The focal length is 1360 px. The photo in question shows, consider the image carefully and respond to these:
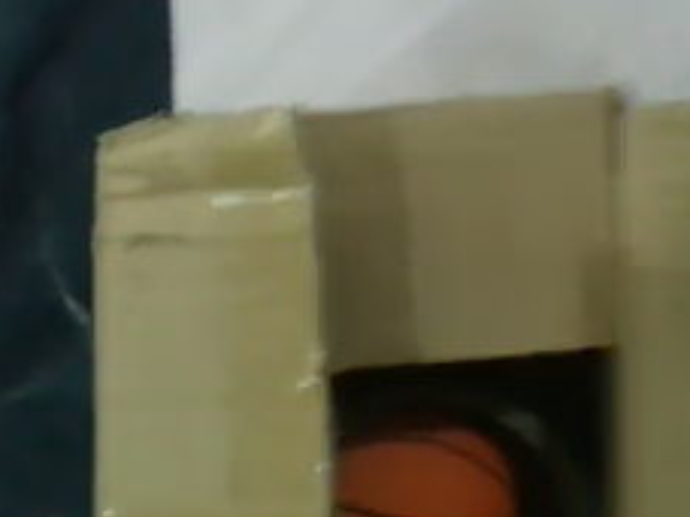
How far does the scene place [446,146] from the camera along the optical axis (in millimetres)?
297

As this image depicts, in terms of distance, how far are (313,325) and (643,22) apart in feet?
0.673

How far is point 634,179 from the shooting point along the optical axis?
0.289 metres

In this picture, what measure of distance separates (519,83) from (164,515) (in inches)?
7.87

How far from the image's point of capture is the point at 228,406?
0.282 m

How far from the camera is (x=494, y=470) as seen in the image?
1.245 feet

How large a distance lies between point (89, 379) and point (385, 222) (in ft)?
0.580

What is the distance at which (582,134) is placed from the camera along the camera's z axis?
0.293 m

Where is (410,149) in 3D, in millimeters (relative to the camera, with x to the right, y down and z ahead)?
(14, -24, 298)

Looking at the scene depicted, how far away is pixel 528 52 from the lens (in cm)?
43.1

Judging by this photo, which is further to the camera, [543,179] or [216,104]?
[216,104]

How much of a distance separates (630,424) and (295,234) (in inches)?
3.27

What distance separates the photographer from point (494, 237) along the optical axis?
11.69 inches

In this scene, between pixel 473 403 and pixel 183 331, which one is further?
pixel 473 403

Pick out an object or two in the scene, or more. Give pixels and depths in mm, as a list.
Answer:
- orange ball [425,509]: 373 mm

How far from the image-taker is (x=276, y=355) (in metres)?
0.276

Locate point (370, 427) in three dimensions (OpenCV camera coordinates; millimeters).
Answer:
(7, 46, 379)

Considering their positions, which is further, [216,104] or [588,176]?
[216,104]
